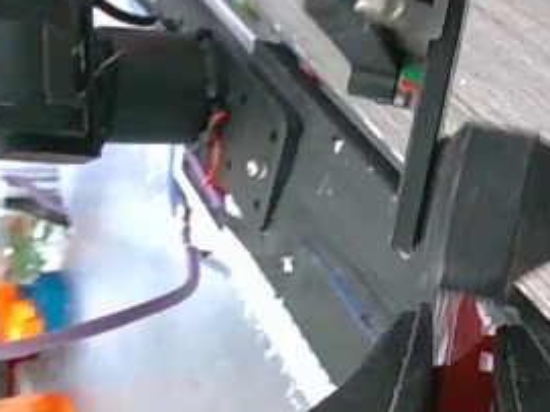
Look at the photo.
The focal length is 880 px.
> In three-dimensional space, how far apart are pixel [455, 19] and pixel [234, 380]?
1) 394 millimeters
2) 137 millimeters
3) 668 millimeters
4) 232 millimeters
1) 394 millimeters
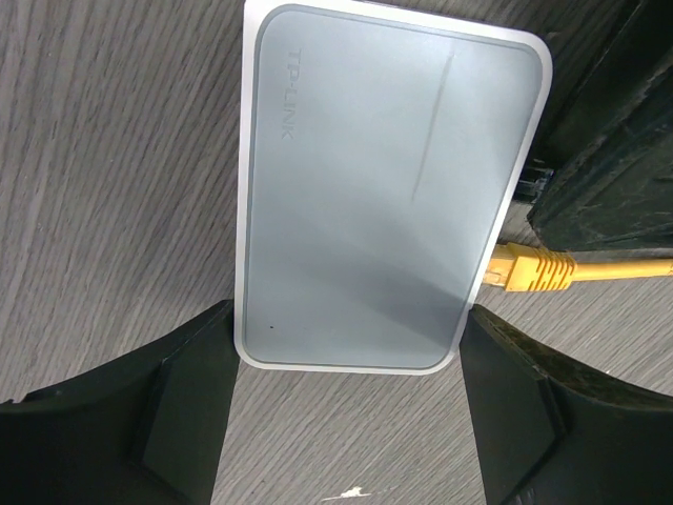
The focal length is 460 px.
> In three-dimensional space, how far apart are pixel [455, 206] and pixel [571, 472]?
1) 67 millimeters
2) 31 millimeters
1) 67 millimeters
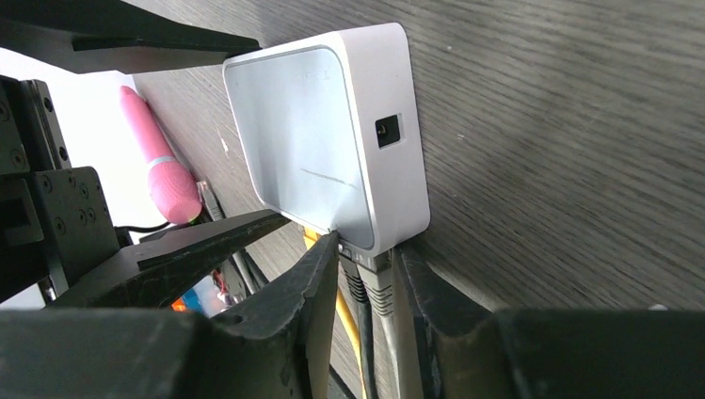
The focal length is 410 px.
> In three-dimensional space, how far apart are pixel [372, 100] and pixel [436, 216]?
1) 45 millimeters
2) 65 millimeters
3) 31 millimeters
1) 45 millimeters
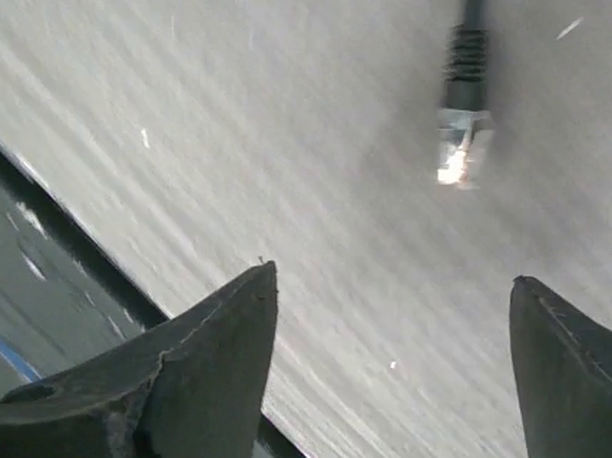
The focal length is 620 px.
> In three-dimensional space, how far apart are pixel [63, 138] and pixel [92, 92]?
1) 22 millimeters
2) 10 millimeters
1) 22 millimeters
